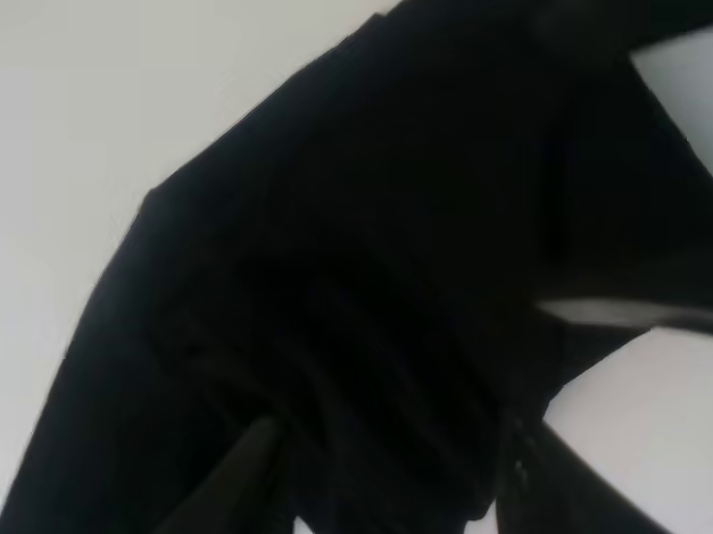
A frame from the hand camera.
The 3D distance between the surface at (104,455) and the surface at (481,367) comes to 6.0 inches.
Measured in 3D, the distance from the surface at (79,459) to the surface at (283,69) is 7.2 inches.
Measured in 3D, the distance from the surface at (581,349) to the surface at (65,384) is 8.2 inches.
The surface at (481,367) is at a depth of 10.9 inches.
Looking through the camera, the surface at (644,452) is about 10.9 inches away.
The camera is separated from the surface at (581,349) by 11.0 inches.
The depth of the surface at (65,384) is 11.0 inches.
